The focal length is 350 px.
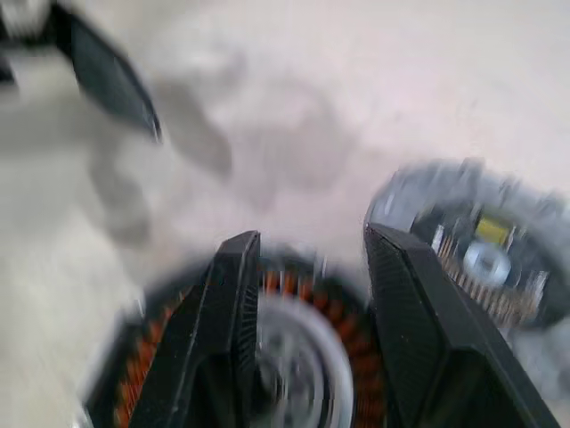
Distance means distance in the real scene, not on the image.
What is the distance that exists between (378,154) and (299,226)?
0.227 ft

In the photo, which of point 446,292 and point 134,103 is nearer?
point 446,292

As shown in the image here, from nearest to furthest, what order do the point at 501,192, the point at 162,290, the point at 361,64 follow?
the point at 162,290
the point at 501,192
the point at 361,64

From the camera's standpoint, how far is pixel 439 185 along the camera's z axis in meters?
0.146

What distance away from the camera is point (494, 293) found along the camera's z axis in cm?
12.2

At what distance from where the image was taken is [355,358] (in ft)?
0.341

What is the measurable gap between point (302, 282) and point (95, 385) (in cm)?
6.8

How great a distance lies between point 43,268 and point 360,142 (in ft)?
0.577

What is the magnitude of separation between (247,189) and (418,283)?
0.130 meters

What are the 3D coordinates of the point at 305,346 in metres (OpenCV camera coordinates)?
(0.008, 0.041, 0.108)

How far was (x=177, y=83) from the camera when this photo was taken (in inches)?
9.48

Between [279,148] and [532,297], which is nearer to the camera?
[532,297]

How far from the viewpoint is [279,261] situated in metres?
0.124

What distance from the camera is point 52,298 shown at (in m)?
0.147

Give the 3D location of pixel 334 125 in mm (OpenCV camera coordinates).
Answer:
(34, -55, 217)

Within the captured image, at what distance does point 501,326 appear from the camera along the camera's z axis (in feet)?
0.373

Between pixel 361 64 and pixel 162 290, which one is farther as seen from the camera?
pixel 361 64

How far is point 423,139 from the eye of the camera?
0.690 ft

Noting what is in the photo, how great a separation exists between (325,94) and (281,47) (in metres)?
0.066

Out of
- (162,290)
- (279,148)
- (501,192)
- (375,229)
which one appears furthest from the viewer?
(279,148)

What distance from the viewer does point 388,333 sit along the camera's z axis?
80 mm

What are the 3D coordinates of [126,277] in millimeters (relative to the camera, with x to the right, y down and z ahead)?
(-67, 28, 153)

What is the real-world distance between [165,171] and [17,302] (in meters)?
0.090
